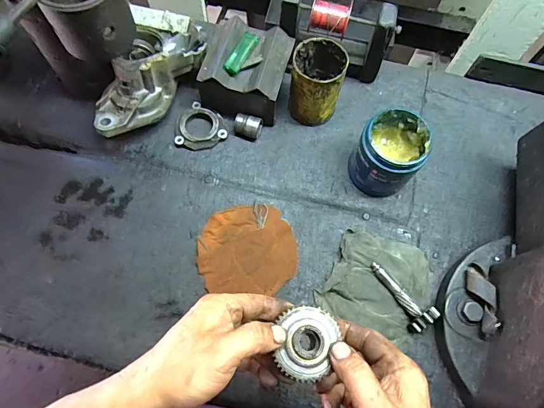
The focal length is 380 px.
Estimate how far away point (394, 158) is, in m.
0.497
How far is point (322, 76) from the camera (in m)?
0.536
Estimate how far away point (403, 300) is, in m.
0.481
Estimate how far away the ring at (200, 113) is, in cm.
59.0
